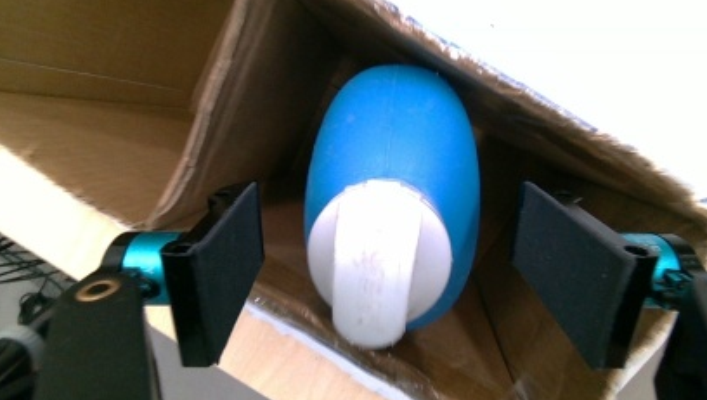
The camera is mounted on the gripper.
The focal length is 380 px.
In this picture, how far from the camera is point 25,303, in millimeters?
1214 mm.
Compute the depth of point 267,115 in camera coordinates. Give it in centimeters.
17.7 cm.
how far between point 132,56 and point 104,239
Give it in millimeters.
209 mm.
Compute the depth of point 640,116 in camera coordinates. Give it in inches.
9.5 in.
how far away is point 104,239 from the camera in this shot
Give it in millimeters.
348 mm.
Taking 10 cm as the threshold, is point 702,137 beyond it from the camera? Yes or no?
Yes.
